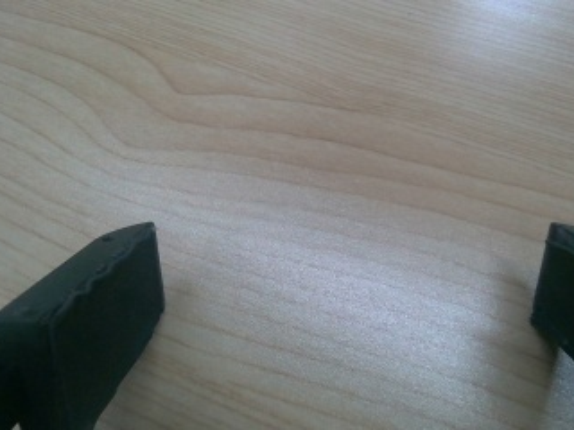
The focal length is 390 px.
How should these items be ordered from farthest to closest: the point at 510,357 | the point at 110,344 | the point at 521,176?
the point at 521,176 → the point at 510,357 → the point at 110,344

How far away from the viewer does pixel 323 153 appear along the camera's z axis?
0.118 metres

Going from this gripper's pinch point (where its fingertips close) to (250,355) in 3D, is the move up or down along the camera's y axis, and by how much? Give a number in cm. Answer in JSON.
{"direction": "down", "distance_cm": 2.7}

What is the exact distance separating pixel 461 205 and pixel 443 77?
0.161ft

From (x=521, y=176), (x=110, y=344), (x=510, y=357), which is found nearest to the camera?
(x=110, y=344)

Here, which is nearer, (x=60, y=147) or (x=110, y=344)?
(x=110, y=344)

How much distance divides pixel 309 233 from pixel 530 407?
0.216 ft

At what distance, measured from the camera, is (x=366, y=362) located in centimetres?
9.0

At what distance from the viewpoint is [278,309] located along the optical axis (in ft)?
0.320

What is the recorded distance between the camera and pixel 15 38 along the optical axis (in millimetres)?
149

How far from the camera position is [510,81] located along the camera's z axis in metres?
0.126

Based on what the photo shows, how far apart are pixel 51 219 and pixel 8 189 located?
0.019m

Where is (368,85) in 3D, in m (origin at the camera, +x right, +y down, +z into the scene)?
(0.028, -0.044, 0.129)

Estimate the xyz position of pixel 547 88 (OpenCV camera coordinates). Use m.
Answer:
(0.087, -0.042, 0.124)

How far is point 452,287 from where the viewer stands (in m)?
0.097

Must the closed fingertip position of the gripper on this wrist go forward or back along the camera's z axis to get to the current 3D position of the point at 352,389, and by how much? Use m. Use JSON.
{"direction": "back", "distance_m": 0.024}

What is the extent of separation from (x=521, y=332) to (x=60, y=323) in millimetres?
96

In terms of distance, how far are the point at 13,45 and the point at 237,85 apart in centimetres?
8.6

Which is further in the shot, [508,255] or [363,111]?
[363,111]

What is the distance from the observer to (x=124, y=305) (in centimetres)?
7.2

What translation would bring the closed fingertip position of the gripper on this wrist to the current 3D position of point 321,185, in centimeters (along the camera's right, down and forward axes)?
(-0.6, -1.5, 0.1)

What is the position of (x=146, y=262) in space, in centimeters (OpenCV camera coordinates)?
(-2.8, 0.9, 7.9)

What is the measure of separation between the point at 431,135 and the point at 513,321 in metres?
0.059

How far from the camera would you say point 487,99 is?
0.404ft

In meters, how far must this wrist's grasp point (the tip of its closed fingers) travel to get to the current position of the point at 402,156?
0.031

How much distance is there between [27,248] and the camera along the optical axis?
0.109 meters

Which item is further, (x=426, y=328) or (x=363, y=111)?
(x=363, y=111)
